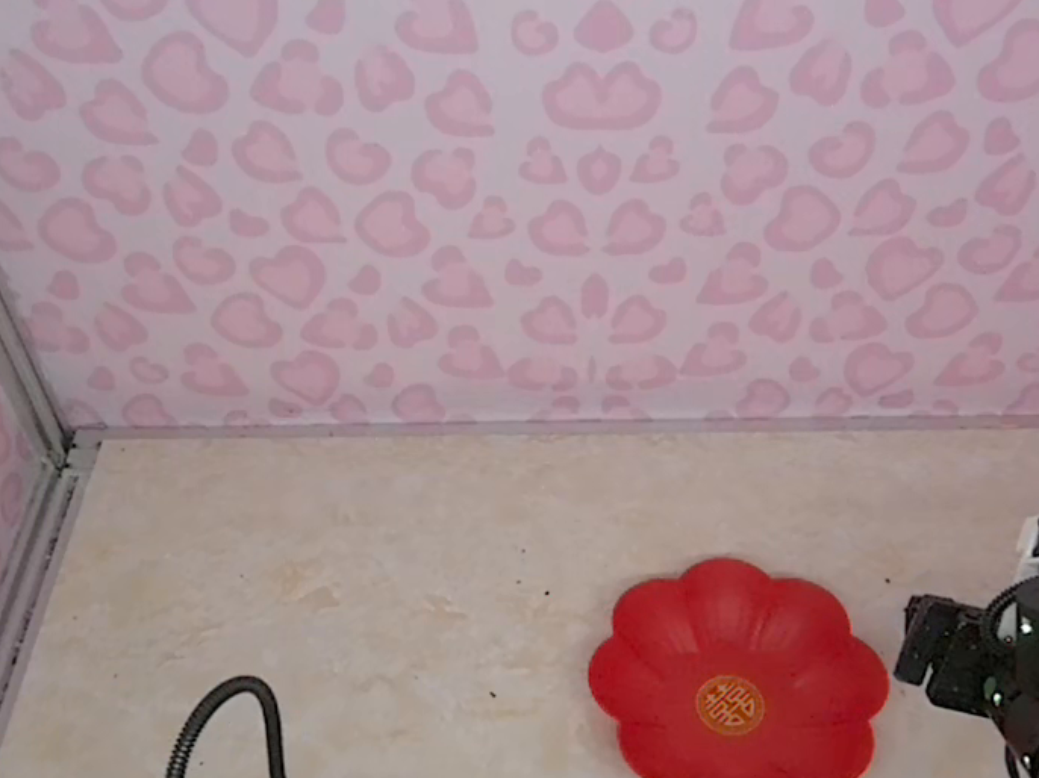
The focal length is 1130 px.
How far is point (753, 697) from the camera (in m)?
1.020
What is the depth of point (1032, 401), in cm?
125.8
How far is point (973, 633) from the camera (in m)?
0.745
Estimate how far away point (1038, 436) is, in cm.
123.3
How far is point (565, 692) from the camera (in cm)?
102.4
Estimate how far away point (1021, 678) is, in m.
0.659
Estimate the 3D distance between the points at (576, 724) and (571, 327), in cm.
41.8
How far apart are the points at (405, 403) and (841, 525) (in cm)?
48.3
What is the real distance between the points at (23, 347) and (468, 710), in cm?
60.7
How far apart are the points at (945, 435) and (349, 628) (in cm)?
67.5
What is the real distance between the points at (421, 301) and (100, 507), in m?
0.403
